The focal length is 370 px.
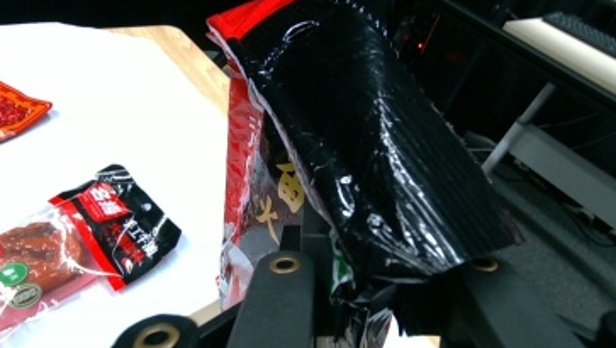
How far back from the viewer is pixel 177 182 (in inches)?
15.50

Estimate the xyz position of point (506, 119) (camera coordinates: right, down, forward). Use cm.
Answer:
(99.6, -27.2, 179.6)

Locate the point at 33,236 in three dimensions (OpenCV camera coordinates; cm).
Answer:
(-21.1, 4.8, 29.2)

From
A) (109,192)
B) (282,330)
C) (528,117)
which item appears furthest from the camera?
(528,117)

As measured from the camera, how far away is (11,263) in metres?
0.274

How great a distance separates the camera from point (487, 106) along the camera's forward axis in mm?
1801

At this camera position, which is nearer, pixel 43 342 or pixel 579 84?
pixel 43 342

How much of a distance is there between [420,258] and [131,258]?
302 millimetres

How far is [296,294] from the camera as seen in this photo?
0.064 metres

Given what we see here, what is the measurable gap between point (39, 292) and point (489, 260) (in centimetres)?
31.1

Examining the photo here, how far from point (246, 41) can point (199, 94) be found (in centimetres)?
43.9

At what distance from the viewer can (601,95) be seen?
76.5 cm

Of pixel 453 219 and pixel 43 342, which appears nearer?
pixel 453 219

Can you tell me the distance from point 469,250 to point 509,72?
6.187 ft

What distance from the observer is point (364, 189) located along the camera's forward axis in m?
0.072

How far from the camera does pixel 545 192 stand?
5.825 ft

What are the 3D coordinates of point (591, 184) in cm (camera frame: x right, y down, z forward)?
(103.9, 3.7, 129.0)

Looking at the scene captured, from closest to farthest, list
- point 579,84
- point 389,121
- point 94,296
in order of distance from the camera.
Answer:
point 389,121 → point 94,296 → point 579,84

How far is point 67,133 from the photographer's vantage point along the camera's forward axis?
40.4 centimetres

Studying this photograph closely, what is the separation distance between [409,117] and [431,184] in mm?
16

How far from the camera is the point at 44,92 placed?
43.8 centimetres

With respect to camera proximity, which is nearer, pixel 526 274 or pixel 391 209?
pixel 391 209

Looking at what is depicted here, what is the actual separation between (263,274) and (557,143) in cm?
161.9
